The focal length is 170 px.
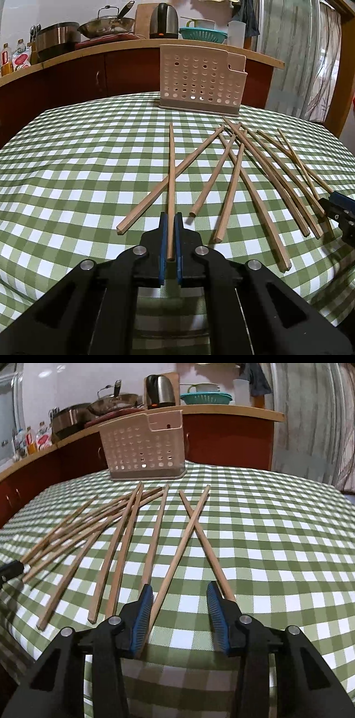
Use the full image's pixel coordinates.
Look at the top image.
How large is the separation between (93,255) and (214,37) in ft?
3.395

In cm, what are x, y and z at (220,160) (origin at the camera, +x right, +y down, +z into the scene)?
(5.5, -2.1, 21.1)

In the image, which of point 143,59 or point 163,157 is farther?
point 143,59

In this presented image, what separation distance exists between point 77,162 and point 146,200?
118 mm

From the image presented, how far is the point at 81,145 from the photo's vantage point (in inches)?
8.92

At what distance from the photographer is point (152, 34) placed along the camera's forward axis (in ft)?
1.923

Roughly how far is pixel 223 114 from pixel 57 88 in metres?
0.788

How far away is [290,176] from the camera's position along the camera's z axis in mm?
198

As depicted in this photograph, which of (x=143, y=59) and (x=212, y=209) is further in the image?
(x=143, y=59)

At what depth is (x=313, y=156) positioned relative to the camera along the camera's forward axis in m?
0.259

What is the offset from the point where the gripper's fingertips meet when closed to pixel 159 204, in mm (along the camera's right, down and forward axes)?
(-12, -9, 27)

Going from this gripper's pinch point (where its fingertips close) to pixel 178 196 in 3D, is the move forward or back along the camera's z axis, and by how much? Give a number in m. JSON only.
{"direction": "forward", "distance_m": 0.035}

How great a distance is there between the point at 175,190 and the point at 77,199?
0.342 ft

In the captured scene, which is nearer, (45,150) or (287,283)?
(287,283)

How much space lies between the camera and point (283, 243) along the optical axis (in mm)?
128

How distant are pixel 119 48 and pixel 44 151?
545 millimetres

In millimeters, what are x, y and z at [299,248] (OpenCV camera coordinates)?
(120, 69, 122)

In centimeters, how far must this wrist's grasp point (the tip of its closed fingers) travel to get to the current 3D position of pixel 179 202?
3.2

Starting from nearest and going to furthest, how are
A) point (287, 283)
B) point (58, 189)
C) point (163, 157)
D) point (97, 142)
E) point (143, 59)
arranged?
1. point (287, 283)
2. point (58, 189)
3. point (163, 157)
4. point (97, 142)
5. point (143, 59)

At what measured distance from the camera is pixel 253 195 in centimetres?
16.4

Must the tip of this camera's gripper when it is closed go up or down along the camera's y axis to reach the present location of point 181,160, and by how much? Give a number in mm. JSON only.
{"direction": "up", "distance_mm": 55}

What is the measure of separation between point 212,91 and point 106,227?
31.4 cm

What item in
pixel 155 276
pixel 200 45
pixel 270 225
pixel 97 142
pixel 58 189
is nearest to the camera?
pixel 155 276

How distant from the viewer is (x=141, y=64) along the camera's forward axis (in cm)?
56.0

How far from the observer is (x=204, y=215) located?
0.151m

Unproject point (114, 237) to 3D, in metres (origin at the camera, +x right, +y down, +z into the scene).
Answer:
(-0.052, 0.050, 0.128)

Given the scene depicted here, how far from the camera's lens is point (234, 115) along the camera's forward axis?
343 millimetres
